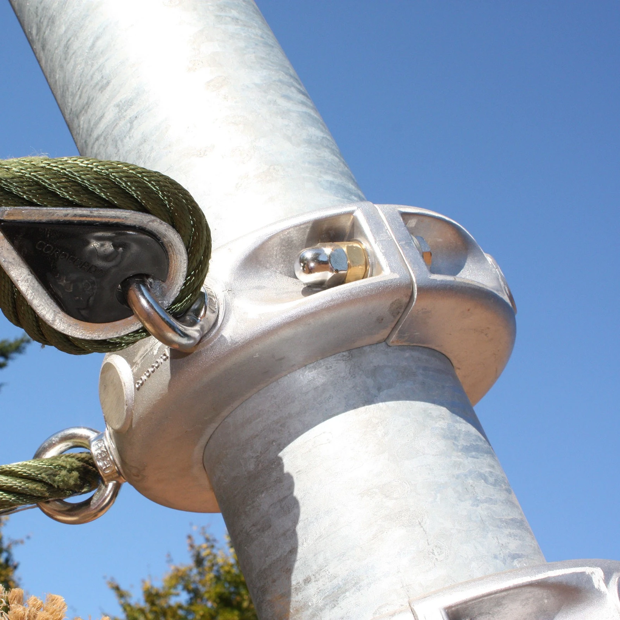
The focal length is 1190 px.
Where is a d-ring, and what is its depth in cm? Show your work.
Position in the image: (164, 321)
Edge pixels: (121, 288), (207, 331)
Size in pixels = √((207 - 121)² + (331 - 288)²) = 96 px
Physical size ≈ 4.8 cm
Distance = focal length × physical size / size in pixels = 1190 × 4.8 / 96 = 59.5 cm
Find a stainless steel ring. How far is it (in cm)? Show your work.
Position in the image: (93, 501)
Edge pixels: (64, 429), (85, 522)
Size in pixels = √((85 - 64)² + (522 - 429)²) = 95 px
Physical size ≈ 5.8 cm
Distance = focal length × physical size / size in pixels = 1190 × 5.8 / 95 = 72.7 cm
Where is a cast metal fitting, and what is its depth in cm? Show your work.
Position in the image: (303, 329)
Edge pixels: (108, 422), (477, 248)
Size in pixels = √((477 - 108)² + (422 - 248)²) = 408 px
Physical size ≈ 21.2 cm
Distance = focal length × physical size / size in pixels = 1190 × 21.2 / 408 = 61.8 cm
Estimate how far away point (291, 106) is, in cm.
67.6
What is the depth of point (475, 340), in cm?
66.8
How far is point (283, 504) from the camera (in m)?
0.58
